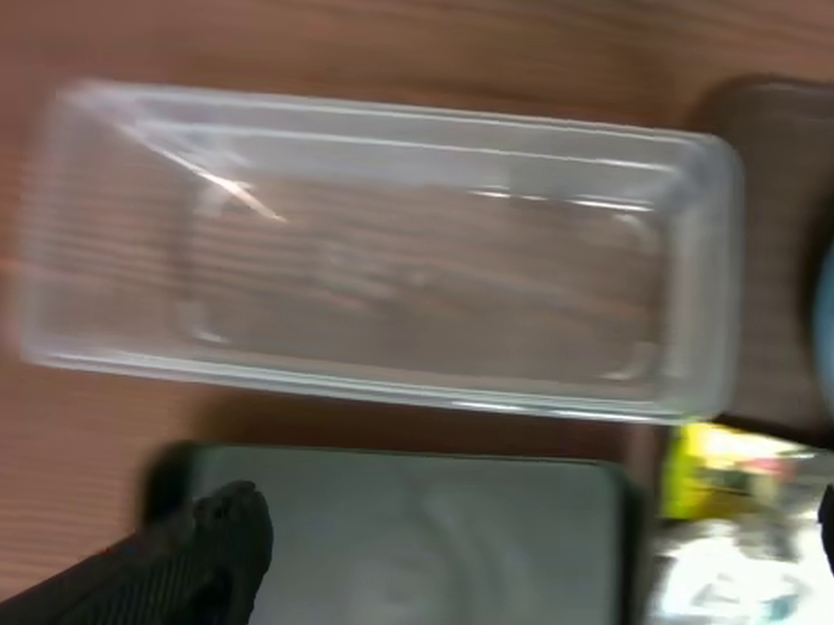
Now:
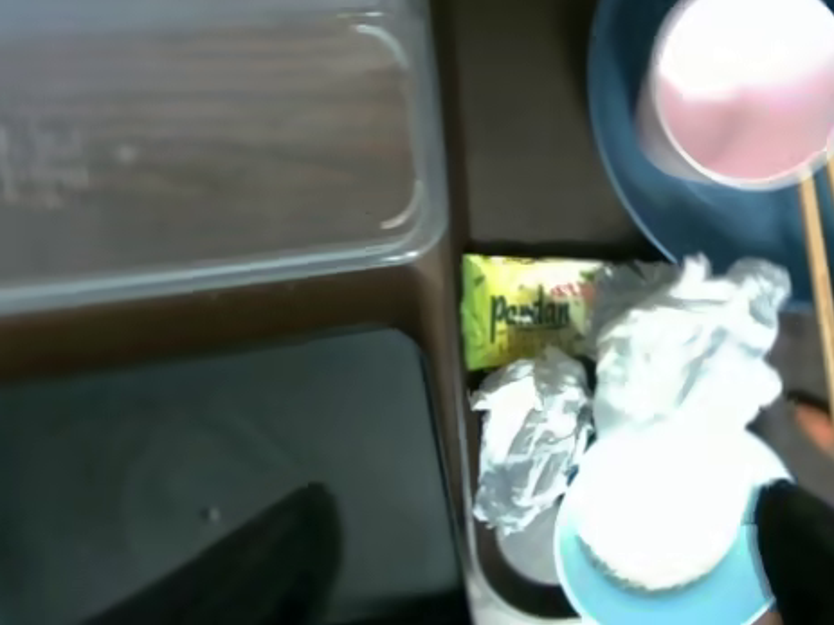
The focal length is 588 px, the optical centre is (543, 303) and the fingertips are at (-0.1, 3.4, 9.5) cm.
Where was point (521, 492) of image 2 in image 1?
out of view
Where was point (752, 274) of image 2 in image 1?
out of view
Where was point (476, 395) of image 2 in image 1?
[664, 542]
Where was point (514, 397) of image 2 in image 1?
[704, 552]
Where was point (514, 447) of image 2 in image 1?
[695, 600]
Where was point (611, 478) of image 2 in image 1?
out of view
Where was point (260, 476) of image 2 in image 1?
[464, 599]
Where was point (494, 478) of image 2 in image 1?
[666, 623]
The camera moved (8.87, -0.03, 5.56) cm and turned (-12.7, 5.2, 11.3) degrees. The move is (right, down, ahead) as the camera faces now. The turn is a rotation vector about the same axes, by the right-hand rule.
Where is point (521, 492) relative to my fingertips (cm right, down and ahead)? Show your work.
Same point in image 1: out of view, so can't triangulate
Depth ~ 28.2 cm
Right of the camera = (x - centre x) * depth / focal length = (521 - 543) * 28.2 / 588 = -1.1 cm
Down from the camera = (y - centre y) * depth / focal length = (492 - 303) * 28.2 / 588 = 9.1 cm
From the fingertips = (right, down, depth) - fingertips = (-1.1, 9.1, 28.2) - (-0.1, 3.4, 9.5) = (-1.0, 5.7, 18.7) cm
Between the fingers? no
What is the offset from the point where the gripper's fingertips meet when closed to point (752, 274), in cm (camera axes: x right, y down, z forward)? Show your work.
Same point in image 1: out of view, so can't triangulate
Depth ~ 25.1 cm
Right of the camera = (x - centre x) * depth / focal length = (752 - 543) * 25.1 / 588 = 8.9 cm
Down from the camera = (y - centre y) * depth / focal length = (274 - 303) * 25.1 / 588 = -1.2 cm
From the fingertips = (right, down, depth) - fingertips = (8.9, -1.2, 25.1) - (-0.1, 3.4, 9.5) = (9.0, -4.6, 15.6) cm
Between the fingers? no
